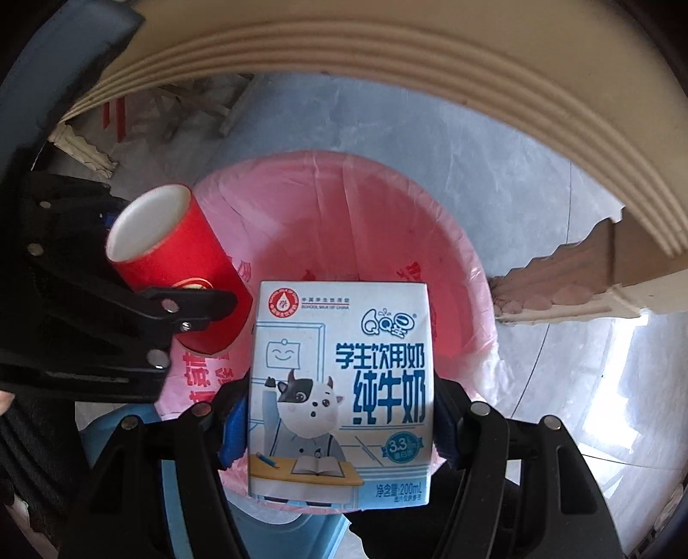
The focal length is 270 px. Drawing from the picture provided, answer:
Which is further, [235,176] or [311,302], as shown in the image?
[235,176]

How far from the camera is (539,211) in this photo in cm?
40.2

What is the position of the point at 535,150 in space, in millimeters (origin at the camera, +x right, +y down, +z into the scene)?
(448, -321, 418)

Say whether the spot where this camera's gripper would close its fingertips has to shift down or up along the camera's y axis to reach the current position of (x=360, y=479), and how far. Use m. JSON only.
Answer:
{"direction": "down", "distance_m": 0.023}

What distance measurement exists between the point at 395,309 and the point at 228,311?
3.28 inches

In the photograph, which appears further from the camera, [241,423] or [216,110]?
[216,110]

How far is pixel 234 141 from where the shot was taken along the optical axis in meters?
0.508

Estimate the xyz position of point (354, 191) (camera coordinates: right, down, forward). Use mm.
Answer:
(10, -72, 181)

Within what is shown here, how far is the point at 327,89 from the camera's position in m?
0.499

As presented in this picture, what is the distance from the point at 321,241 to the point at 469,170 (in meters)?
0.352

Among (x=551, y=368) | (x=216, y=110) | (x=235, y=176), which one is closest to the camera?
(x=235, y=176)

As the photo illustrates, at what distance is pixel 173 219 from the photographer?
0.308 ft

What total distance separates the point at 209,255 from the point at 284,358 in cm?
6.5

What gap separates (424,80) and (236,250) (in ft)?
0.707

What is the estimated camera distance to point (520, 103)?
2.33 inches

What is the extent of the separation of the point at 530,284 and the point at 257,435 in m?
0.310

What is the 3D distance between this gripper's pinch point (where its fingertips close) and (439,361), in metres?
0.093

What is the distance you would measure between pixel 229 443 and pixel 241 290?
3.73 inches

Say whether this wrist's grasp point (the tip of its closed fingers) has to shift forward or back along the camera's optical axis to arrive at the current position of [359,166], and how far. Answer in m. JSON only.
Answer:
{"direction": "forward", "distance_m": 0.031}

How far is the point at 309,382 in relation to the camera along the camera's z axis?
81 millimetres

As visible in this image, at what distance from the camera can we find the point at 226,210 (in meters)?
0.192

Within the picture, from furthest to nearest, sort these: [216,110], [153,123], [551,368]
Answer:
1. [153,123]
2. [216,110]
3. [551,368]

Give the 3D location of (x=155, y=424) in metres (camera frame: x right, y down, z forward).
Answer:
(-0.062, 0.045, 0.064)

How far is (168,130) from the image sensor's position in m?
0.561

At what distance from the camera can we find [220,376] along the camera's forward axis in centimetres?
23.5

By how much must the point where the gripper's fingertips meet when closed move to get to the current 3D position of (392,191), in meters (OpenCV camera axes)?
(0.033, -0.100, 0.031)
